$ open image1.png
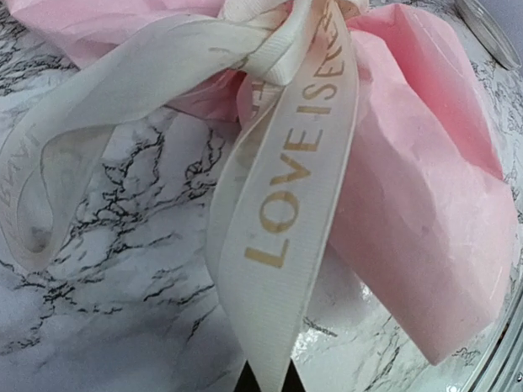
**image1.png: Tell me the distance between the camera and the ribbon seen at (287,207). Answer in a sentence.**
As far as I can tell, the ribbon seen at (287,207) is 0.064 meters from the camera.

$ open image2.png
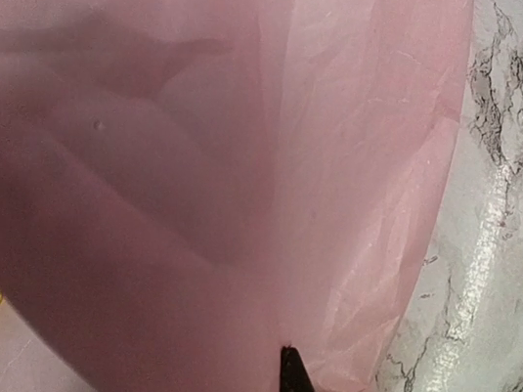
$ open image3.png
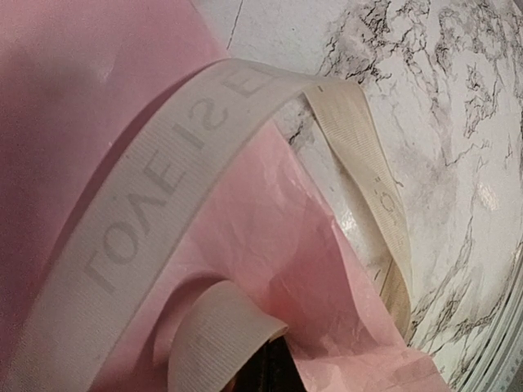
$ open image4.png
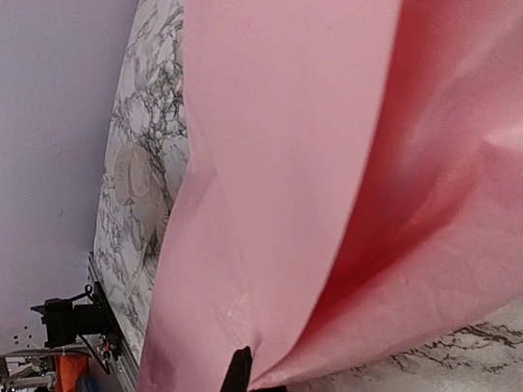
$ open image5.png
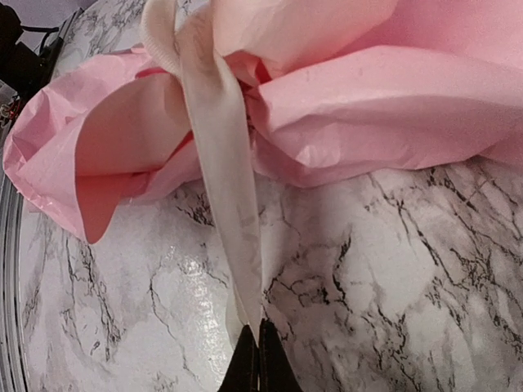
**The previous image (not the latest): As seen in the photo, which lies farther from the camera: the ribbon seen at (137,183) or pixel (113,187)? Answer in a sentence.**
When the ribbon seen at (137,183) and pixel (113,187) are compared by camera distance, the farther is pixel (113,187).

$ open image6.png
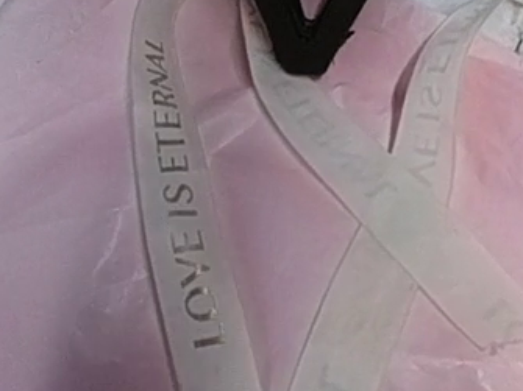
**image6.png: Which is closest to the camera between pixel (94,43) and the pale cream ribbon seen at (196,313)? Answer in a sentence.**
Checking pixel (94,43) against the pale cream ribbon seen at (196,313), the one with less depth is the pale cream ribbon seen at (196,313).

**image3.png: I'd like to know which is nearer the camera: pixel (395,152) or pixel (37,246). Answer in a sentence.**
From the camera's viewpoint, the closer of pixel (395,152) and pixel (37,246) is pixel (37,246).

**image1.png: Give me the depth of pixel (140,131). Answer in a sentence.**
Measured from the camera, pixel (140,131) is 0.119 meters away.

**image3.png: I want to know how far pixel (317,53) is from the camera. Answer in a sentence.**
Looking through the camera, pixel (317,53) is about 0.117 meters away.

